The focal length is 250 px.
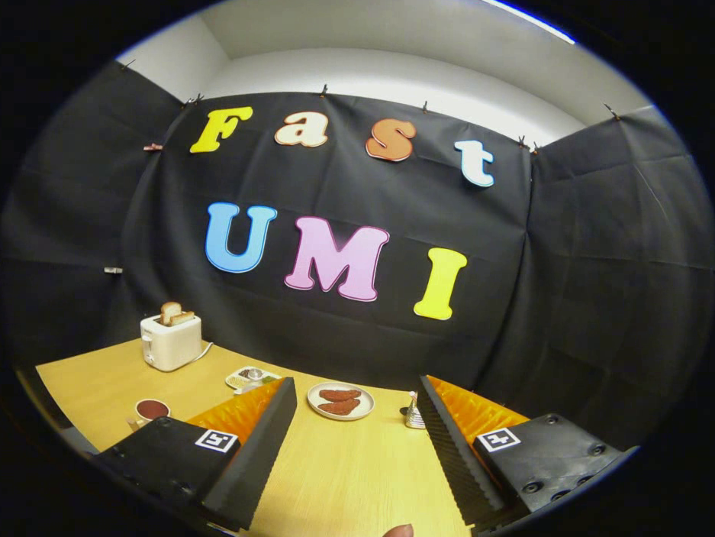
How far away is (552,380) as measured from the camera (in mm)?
617

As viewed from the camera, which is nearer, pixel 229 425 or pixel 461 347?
pixel 229 425

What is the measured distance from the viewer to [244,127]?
89.3 cm

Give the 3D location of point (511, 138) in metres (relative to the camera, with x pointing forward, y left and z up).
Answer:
(0.919, -0.770, 0.766)

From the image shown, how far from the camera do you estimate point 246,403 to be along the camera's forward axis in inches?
4.05

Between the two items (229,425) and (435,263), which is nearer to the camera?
(229,425)

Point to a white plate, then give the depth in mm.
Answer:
[340,401], 632 mm

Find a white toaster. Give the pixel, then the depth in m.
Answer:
(171, 341), 0.547 m

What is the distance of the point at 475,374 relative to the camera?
2.912ft

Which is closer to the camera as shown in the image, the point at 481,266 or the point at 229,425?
the point at 229,425

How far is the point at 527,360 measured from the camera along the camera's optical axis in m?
0.761

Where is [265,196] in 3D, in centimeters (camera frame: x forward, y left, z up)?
(89.3, 35.6, 32.2)

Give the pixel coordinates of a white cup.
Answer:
(152, 411)

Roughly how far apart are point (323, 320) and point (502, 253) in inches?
30.36

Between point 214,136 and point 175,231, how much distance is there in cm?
55.4

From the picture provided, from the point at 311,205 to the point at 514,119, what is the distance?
4.117ft

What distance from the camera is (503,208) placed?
2.956 feet

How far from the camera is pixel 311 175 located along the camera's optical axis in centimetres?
89.5

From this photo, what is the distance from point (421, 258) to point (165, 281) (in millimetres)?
1112

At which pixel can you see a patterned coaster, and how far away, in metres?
(250, 377), 0.641 metres

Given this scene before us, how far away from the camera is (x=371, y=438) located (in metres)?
0.482

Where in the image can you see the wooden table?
(355,474)
